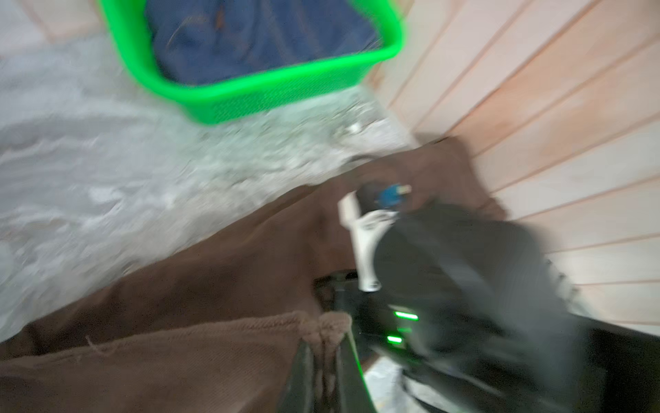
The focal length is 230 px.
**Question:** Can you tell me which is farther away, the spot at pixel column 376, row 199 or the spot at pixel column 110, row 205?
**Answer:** spot at pixel column 110, row 205

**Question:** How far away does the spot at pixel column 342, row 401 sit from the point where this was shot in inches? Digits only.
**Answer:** 2.4

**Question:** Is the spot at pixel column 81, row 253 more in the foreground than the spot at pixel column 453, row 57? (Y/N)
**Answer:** Y

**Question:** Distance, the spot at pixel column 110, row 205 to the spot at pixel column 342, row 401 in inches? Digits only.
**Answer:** 13.4

